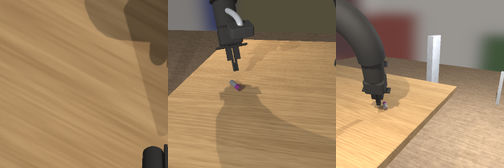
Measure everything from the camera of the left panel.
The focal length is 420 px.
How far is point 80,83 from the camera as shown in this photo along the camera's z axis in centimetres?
16.2

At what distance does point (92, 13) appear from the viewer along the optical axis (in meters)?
0.153

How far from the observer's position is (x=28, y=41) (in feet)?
0.527

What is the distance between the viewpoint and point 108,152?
0.169 meters
